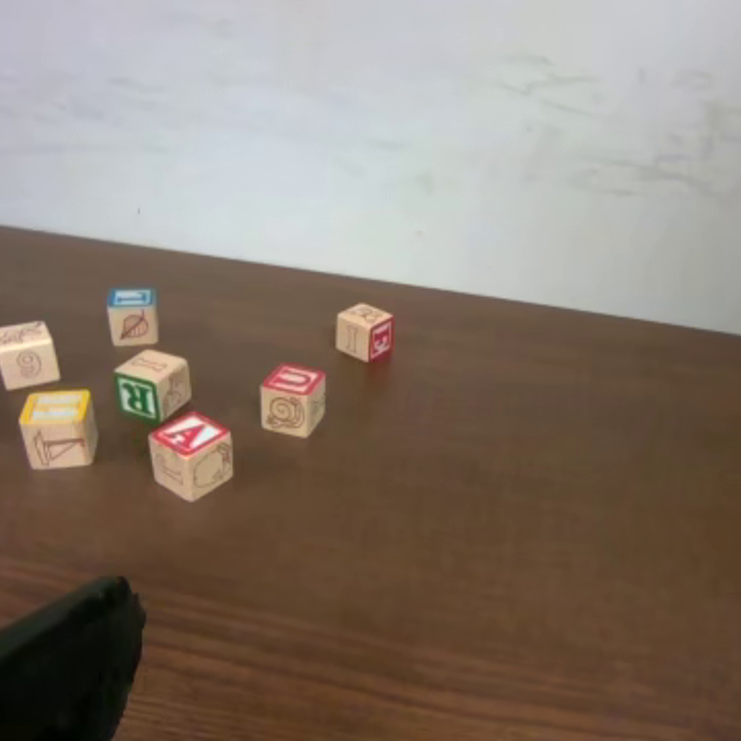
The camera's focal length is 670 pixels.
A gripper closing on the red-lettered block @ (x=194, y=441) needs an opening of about 46 mm.
